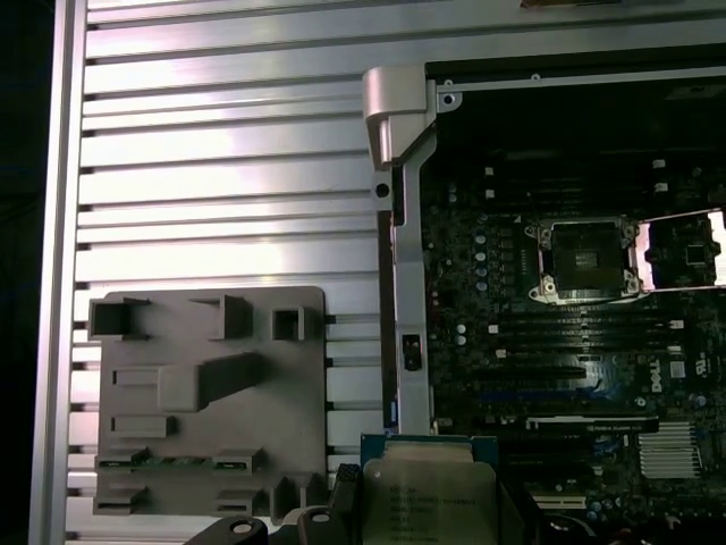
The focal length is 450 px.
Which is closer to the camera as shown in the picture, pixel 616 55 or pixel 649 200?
pixel 616 55

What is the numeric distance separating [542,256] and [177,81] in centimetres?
39.8

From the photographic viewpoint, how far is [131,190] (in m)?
0.45

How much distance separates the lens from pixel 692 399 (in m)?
0.36

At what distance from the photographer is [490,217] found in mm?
391

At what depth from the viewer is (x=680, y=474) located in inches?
13.92

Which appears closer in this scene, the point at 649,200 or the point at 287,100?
the point at 649,200

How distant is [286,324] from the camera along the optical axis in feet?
1.30

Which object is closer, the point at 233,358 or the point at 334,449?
the point at 233,358

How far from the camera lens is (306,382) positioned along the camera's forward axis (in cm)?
40.9

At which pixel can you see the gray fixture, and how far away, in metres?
[211, 396], 0.299 metres

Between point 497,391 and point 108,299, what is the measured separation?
0.35m

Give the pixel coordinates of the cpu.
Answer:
(430, 493)

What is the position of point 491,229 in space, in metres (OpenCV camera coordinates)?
(0.112, -0.042, 0.390)

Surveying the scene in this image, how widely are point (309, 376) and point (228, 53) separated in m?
0.34

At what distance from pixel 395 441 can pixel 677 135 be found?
357 millimetres

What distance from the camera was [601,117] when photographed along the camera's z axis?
0.998 ft

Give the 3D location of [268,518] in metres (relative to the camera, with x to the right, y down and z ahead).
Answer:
(-0.085, 0.215, 0.399)

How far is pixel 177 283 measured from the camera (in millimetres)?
436
